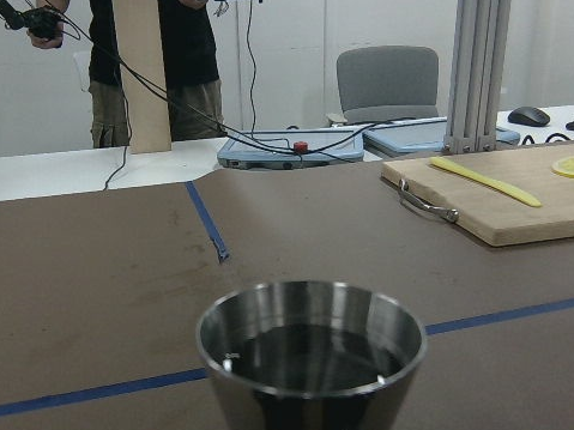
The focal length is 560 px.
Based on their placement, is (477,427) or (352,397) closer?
(352,397)

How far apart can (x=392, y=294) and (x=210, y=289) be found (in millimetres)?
140

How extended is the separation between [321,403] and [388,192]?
1.672 ft

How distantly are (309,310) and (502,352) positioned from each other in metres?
0.19

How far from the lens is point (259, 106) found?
2674 mm

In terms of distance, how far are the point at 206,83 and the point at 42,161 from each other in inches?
22.37

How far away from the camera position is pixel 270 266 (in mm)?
471

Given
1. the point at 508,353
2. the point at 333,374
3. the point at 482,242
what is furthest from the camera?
the point at 482,242

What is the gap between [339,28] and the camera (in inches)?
105.06

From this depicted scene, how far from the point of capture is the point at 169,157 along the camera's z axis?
1.23m

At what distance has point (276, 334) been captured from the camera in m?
0.21

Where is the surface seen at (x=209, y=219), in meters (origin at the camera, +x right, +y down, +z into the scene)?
(-0.082, 0.005, 0.580)

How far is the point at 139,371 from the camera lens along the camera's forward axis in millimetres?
338

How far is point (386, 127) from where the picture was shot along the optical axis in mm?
1321

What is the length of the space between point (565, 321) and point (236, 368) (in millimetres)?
274

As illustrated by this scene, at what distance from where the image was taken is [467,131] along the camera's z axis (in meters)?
0.77

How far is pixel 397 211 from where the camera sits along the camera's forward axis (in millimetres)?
591

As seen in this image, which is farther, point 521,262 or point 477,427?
point 521,262

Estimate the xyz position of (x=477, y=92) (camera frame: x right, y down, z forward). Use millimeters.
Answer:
(253, -162, 754)

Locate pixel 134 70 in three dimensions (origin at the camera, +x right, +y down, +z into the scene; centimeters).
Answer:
(-33.4, -31.8, 121.3)

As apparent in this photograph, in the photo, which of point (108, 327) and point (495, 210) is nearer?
point (108, 327)

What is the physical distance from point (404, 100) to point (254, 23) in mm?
757

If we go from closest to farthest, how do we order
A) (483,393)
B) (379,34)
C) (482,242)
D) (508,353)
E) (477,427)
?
(477,427)
(483,393)
(508,353)
(482,242)
(379,34)
